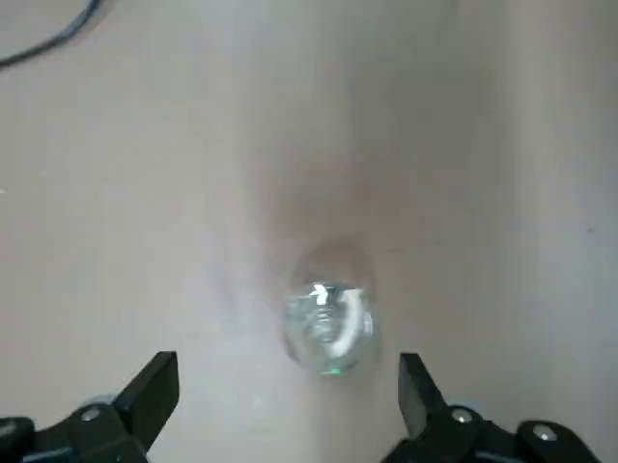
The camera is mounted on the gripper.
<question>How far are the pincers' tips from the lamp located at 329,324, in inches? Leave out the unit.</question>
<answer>7.6</answer>
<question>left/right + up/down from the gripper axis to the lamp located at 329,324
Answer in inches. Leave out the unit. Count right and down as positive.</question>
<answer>(0.9, 2.1)</answer>
